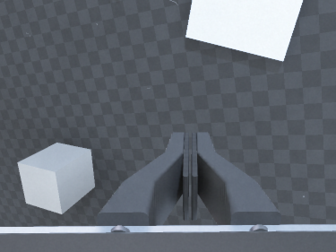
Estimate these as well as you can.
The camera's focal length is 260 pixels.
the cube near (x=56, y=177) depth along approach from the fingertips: 4.1 inches.
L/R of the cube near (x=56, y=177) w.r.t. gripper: Left.
